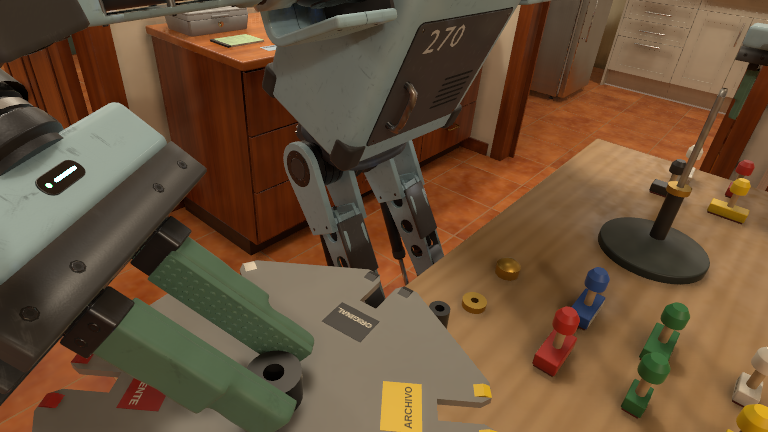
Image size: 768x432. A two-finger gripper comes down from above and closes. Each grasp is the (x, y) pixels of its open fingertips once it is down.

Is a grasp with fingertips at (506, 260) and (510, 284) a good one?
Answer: Yes

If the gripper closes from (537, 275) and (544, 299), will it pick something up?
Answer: No

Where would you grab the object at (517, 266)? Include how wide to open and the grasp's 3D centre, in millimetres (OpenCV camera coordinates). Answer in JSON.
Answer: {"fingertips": [[480, 269], [533, 274]], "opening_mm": 66, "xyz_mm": [155, 70, 602]}

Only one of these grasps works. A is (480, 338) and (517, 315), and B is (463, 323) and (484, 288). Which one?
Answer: B

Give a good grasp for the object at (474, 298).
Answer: [[452, 299], [494, 310]]

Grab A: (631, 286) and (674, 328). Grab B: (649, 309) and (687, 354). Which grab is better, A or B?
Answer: B

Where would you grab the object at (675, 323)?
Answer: [[649, 330], [686, 330]]

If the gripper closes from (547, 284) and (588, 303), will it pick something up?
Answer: No

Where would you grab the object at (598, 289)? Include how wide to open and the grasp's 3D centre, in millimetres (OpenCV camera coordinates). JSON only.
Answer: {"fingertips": [[571, 285], [612, 302]], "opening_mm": 44, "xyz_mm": [230, 86, 531]}

